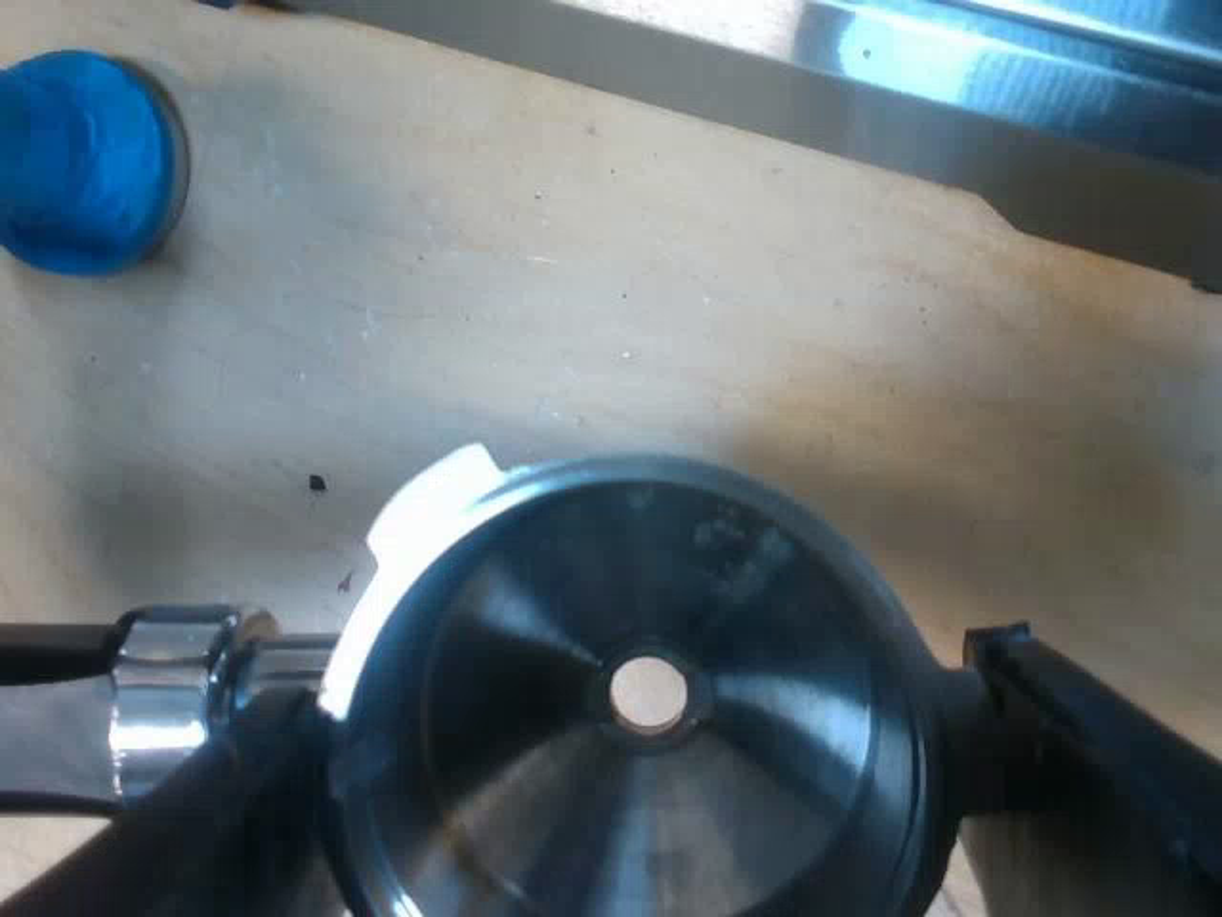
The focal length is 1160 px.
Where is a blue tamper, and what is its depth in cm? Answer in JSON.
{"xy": [77, 163], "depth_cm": 25.3}
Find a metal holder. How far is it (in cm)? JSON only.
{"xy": [764, 574], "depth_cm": 12.7}
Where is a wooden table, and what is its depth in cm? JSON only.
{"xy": [573, 287], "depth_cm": 25.5}
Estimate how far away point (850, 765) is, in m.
0.12
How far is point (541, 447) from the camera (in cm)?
25.7
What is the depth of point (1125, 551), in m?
0.23
